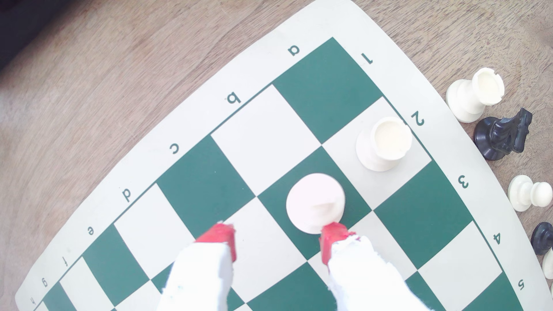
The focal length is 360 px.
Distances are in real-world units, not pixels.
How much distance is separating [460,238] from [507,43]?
11.2 cm

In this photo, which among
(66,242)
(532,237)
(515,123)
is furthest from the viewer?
(66,242)

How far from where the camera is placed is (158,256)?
6.53 inches

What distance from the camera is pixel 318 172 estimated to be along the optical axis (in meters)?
0.159

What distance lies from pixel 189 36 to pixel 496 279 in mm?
209

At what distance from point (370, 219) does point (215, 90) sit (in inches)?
3.76

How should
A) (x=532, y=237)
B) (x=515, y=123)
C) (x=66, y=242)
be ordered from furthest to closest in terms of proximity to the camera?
(x=66, y=242) → (x=532, y=237) → (x=515, y=123)

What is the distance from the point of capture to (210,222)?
0.164 metres

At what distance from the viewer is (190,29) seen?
0.567ft

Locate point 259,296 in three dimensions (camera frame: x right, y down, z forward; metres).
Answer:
(-0.015, 0.064, 0.159)

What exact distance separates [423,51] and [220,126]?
0.107 metres

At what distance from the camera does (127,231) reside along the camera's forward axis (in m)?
0.169

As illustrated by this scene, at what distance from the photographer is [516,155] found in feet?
0.490

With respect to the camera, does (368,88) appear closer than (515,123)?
No

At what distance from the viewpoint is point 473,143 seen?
15.1 centimetres

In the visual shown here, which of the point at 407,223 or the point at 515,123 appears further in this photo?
the point at 407,223

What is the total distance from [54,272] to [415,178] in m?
0.228

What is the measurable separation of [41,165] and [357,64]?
20.7 cm

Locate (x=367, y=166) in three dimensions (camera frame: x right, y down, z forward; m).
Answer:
(0.034, 0.001, 0.154)

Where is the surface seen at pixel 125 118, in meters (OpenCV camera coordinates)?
(-0.090, -0.024, 0.174)

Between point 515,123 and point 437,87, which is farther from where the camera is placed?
point 437,87

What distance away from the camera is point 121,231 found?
16.9cm

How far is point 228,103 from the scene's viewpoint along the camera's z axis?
0.166m
